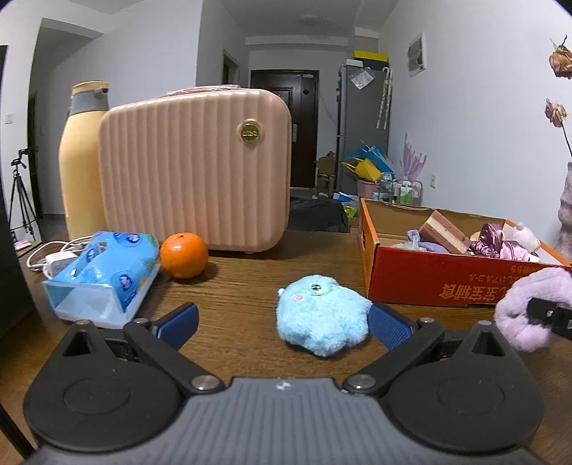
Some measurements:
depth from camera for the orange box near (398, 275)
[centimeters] 26.7cm
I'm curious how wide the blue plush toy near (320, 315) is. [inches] 3.4in
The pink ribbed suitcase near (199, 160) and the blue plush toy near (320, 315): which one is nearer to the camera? the blue plush toy
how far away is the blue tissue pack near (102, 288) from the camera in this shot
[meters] 0.199m
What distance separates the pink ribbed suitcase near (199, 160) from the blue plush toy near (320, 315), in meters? 0.249m
